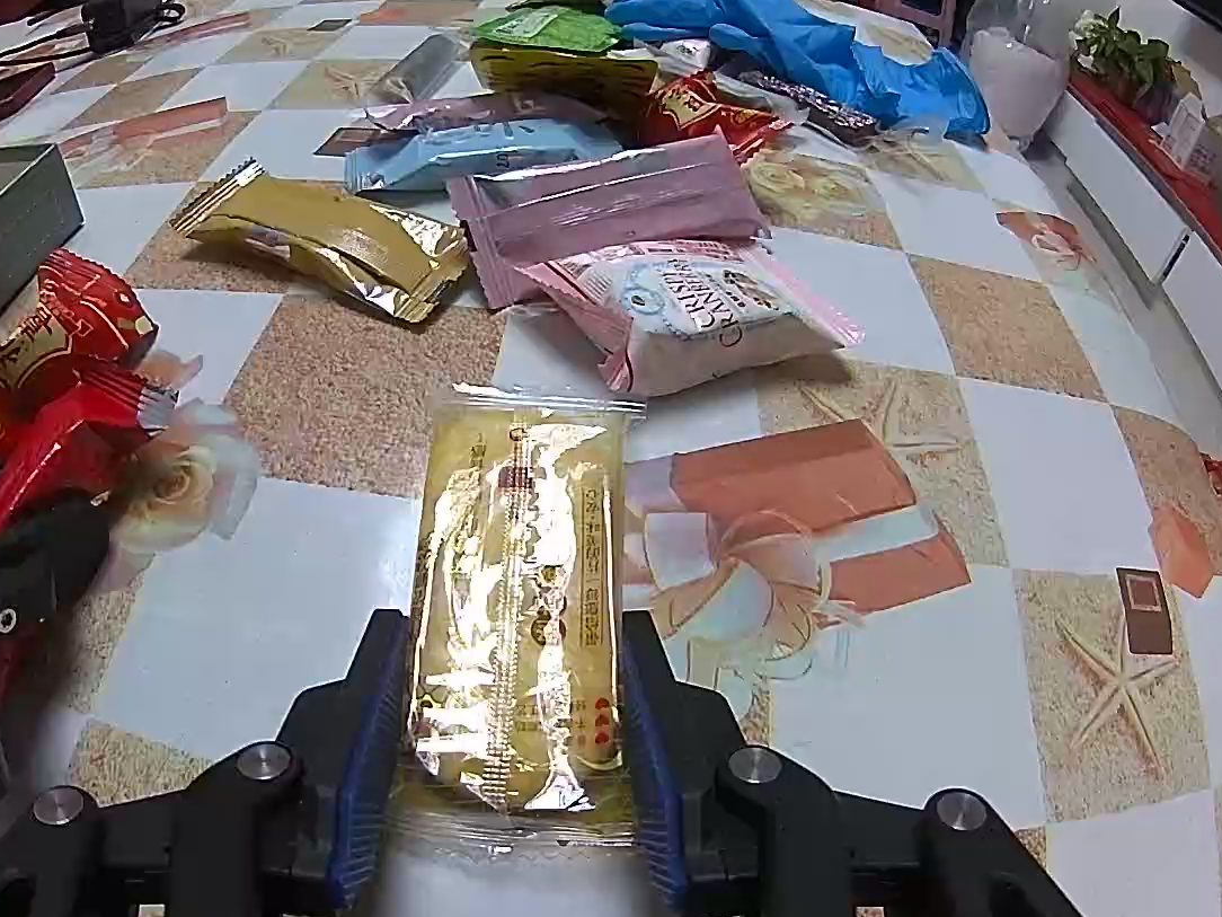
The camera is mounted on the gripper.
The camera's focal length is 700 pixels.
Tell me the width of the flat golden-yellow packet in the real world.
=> 3.5 cm.
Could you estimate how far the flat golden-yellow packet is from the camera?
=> 11.8 cm.
